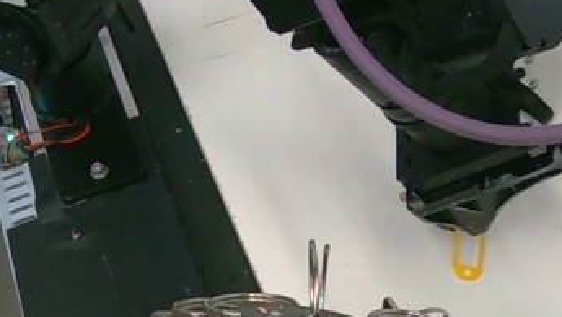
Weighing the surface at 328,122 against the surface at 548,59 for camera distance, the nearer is the surface at 548,59.
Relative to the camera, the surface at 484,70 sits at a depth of 314 mm.
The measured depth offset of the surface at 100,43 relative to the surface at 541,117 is 284 mm.
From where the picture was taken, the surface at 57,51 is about 522 mm away.
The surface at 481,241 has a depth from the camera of 515 mm.
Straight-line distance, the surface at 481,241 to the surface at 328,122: 162 mm.
